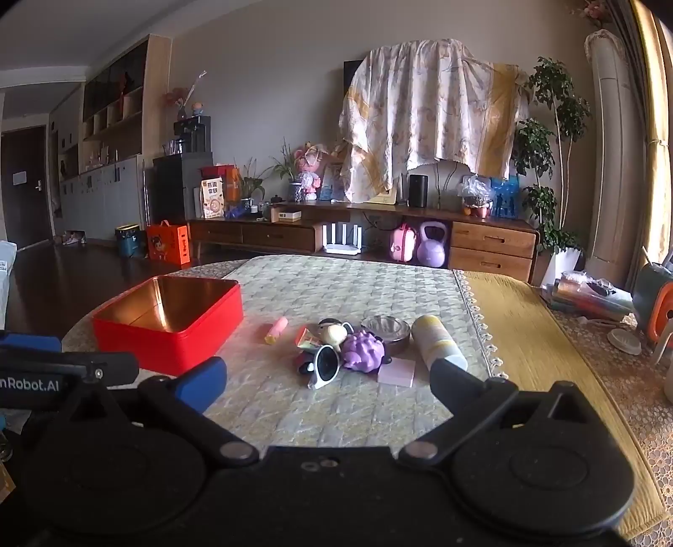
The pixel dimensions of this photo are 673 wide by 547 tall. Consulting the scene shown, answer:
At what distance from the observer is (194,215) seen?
2.390 metres

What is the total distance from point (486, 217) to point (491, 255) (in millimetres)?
259

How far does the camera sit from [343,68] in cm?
180.3

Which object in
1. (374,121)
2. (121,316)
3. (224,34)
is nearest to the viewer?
(121,316)

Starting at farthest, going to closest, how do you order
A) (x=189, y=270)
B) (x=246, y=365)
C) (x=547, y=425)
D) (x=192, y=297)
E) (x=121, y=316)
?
(x=189, y=270)
(x=192, y=297)
(x=121, y=316)
(x=246, y=365)
(x=547, y=425)

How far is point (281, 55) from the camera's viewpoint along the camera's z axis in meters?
1.917

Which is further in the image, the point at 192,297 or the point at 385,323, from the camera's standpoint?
the point at 192,297

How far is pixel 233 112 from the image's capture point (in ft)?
7.345

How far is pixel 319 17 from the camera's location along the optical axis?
1698 mm

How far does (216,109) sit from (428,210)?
6.471 ft

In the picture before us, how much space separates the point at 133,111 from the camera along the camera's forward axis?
2.393 meters

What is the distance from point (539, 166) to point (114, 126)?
3947 millimetres

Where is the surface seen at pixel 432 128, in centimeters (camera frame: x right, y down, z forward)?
(62.6, -97.4, 167.8)

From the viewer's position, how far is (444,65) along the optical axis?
148.4 centimetres

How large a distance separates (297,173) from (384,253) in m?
0.850

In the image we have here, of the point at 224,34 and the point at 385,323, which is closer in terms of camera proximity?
the point at 385,323

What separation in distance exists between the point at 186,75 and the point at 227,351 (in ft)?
10.071

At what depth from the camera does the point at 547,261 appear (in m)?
1.464

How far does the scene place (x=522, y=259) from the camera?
1.520m

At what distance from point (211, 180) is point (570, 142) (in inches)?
100.61

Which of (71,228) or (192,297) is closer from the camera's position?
(192,297)

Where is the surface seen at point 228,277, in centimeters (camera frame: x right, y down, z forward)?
(-22.9, -2.2, 68.0)

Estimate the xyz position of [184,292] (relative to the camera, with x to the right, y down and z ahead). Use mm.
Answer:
(-256, 9, 509)
